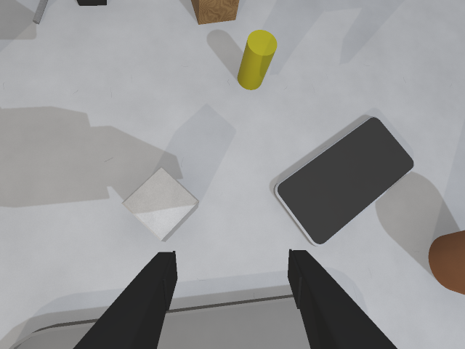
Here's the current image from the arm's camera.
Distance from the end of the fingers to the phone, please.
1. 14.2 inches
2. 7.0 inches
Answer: 2
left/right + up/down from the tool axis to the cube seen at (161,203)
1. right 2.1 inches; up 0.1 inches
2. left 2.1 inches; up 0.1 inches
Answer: 2
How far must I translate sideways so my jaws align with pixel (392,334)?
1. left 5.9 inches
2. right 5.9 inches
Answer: 2
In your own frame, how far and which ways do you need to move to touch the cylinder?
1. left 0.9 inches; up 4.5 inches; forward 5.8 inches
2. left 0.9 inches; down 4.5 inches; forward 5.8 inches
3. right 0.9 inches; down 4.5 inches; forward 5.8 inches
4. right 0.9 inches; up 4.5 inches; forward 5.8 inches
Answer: 4
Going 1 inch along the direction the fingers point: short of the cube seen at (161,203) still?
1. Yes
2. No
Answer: 1
